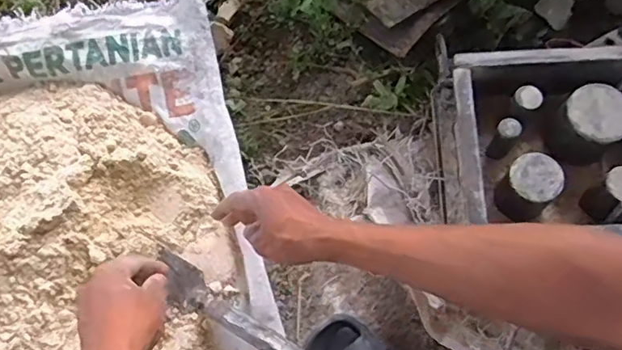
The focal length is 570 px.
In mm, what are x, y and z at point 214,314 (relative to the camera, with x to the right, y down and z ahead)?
(-118, 171, 697)

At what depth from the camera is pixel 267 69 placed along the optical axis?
84.9 cm

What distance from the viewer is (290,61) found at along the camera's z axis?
2.746 ft

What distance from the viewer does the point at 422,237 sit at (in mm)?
415

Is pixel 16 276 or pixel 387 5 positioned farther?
pixel 387 5

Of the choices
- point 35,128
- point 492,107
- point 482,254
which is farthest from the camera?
point 35,128

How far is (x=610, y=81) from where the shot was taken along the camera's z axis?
694mm

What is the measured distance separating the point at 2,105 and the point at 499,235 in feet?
2.360

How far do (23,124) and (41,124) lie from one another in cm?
2.4

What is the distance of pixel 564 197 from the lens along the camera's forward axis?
0.697 m

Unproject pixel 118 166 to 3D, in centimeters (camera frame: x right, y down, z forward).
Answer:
(-25.7, -1.2, 75.9)

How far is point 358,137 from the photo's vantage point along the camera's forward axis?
30.91 inches

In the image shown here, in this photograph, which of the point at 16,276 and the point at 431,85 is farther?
the point at 431,85

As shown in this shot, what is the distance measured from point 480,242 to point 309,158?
42.5 cm

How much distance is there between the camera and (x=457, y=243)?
1.289ft

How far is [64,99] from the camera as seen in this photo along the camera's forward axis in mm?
809

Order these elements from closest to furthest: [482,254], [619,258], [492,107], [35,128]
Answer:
[619,258], [482,254], [492,107], [35,128]

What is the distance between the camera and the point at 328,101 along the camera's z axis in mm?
817

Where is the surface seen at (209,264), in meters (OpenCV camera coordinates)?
(-0.132, 0.118, 0.742)

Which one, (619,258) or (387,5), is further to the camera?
(387,5)

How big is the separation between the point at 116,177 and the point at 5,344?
0.242 m

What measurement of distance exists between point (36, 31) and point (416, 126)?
0.552 meters

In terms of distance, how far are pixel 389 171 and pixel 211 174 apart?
9.58 inches
